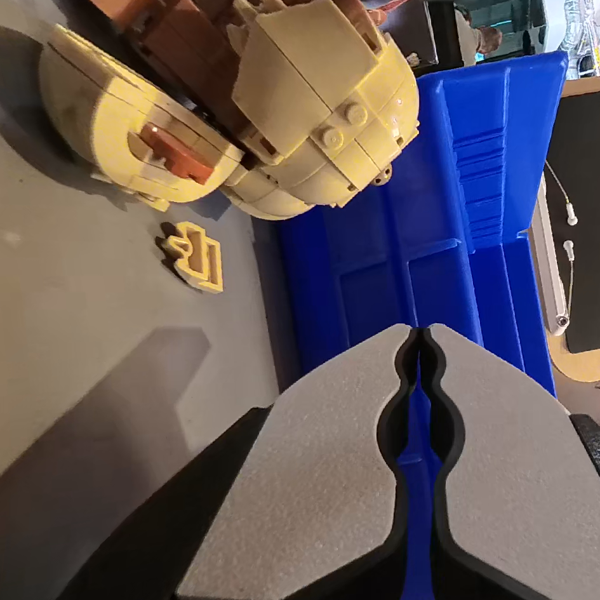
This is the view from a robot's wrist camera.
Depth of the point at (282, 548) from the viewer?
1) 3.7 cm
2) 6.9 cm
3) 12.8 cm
2)
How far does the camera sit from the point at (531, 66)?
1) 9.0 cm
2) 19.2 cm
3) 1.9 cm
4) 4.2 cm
2)
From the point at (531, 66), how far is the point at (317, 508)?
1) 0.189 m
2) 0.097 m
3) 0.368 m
1)
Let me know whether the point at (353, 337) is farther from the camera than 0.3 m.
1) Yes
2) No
2)
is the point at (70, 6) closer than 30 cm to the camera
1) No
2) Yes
2)
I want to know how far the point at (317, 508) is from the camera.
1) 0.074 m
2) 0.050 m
1)
